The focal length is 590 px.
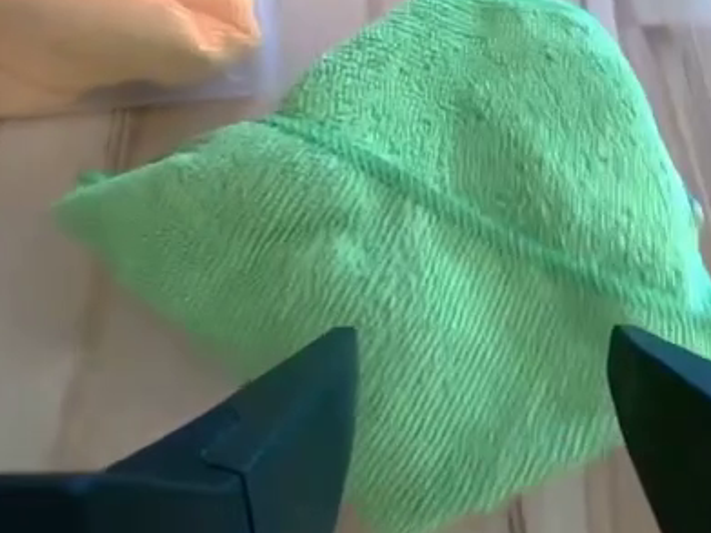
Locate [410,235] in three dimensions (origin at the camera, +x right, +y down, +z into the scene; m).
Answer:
(0.014, -0.008, 0.143)

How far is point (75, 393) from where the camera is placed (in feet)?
0.62

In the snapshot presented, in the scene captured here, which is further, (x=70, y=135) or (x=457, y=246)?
(x=70, y=135)

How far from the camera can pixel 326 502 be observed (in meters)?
0.09

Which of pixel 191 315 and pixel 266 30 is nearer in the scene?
pixel 191 315

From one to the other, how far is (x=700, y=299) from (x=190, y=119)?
17.3cm

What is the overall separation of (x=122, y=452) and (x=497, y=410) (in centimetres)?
11.3

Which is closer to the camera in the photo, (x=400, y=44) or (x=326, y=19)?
(x=400, y=44)

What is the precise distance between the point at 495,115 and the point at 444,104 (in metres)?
0.01

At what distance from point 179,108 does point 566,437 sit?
167mm

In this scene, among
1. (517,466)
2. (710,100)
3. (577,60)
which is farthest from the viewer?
(710,100)

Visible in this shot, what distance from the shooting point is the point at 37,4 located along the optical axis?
0.17 metres

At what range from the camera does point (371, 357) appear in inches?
5.38

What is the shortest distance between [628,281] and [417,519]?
0.08 metres

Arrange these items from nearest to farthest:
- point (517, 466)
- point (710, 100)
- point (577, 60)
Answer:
point (517, 466)
point (577, 60)
point (710, 100)

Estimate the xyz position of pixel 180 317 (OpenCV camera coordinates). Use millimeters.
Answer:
(-42, 12, 152)

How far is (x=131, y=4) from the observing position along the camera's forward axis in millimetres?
172

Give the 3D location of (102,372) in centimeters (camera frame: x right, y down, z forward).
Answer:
(-7.5, 3.2, 19.0)

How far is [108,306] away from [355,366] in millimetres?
121

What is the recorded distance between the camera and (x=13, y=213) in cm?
20.9

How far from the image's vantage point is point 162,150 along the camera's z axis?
0.21 metres

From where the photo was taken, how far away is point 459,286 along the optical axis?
0.463 ft

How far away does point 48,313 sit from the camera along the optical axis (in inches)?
7.78
